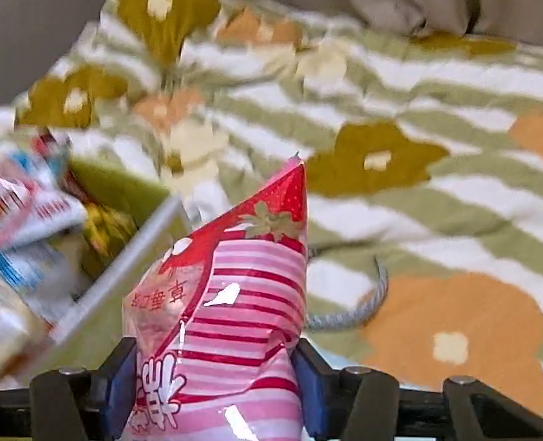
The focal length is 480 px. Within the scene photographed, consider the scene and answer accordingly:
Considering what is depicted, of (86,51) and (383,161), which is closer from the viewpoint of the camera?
(383,161)

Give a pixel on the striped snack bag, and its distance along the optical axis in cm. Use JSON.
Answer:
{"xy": [224, 356], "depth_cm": 11.4}

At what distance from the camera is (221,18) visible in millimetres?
1181

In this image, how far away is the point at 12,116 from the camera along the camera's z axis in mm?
1049

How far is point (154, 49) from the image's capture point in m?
1.193

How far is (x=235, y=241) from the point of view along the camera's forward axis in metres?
0.134

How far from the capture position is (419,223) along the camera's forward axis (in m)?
0.671

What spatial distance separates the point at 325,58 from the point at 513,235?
0.601m

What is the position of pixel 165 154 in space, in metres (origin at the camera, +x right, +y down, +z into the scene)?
(-0.211, -0.133, 0.940)

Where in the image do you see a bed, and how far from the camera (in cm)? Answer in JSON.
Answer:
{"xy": [495, 111], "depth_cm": 84.1}

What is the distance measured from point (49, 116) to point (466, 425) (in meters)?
1.198

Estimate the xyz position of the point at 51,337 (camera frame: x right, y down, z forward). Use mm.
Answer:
(-139, 74, 276)

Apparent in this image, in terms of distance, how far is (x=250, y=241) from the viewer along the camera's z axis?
0.437 ft

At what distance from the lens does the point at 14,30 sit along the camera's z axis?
1.212m

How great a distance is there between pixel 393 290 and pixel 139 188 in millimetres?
374

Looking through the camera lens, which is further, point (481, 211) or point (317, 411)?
point (481, 211)

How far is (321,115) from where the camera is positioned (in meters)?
0.946

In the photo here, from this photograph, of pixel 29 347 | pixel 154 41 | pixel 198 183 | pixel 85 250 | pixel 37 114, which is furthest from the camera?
pixel 154 41

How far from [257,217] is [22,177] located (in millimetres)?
246
